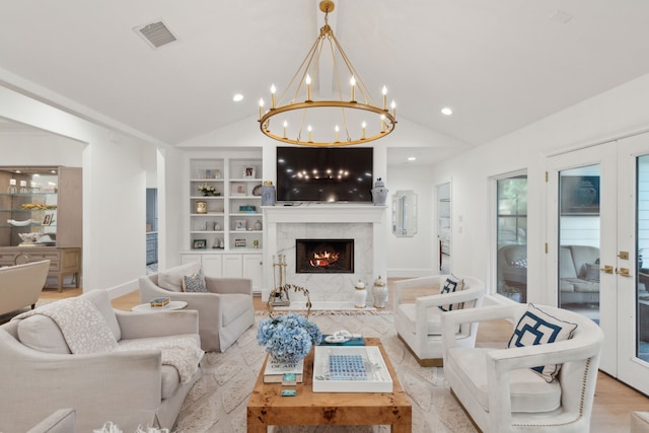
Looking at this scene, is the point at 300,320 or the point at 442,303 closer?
the point at 300,320

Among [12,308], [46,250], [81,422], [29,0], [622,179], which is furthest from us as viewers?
[46,250]

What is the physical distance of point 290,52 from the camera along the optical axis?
3.98 m

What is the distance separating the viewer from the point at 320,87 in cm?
506

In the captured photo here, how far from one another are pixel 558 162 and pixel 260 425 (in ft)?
11.6

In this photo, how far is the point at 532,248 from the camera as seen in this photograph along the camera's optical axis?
3855 mm

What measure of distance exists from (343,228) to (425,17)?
3098 mm

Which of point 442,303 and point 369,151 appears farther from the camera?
point 369,151

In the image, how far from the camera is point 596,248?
3029 mm

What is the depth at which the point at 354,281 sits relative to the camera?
5.29 metres

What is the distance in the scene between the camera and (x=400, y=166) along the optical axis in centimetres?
719

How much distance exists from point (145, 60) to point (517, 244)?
464 cm

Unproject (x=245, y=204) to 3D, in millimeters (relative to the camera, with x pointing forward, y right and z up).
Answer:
(6020, -1377, 213)

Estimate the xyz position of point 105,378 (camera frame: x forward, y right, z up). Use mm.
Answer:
(1870, -1190, -883)

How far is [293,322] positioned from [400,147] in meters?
3.91

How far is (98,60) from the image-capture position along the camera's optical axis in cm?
298

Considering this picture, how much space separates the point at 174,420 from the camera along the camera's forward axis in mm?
2162

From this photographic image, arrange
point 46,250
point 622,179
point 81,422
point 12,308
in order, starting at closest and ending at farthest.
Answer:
point 81,422, point 622,179, point 12,308, point 46,250

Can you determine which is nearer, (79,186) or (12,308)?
(12,308)

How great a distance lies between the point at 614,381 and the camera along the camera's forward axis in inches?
109

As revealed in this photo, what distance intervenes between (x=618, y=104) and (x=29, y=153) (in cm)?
829

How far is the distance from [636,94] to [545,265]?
5.86 feet

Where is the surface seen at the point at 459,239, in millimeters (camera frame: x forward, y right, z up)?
(5723, 2256, -389)
